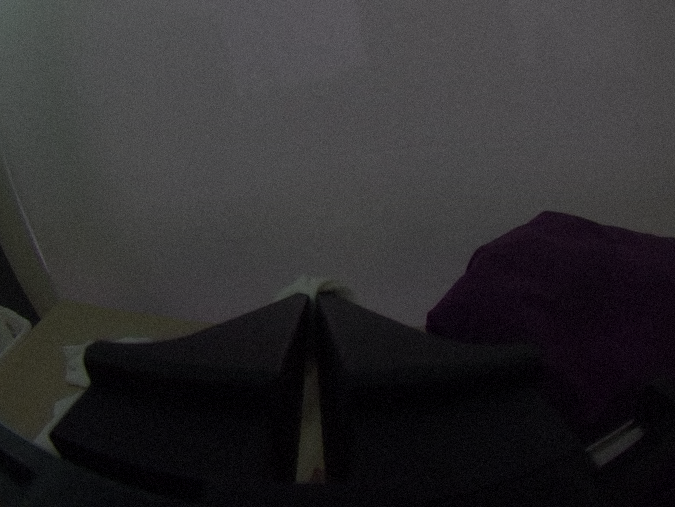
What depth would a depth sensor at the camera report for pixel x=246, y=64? 40.4 cm
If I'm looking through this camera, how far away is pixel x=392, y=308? 58.2 cm
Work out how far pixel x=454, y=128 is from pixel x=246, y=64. 32.0 cm
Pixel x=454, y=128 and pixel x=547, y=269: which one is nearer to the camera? pixel x=547, y=269
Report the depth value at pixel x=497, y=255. 22.2 cm
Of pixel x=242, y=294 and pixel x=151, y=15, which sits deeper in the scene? pixel x=242, y=294
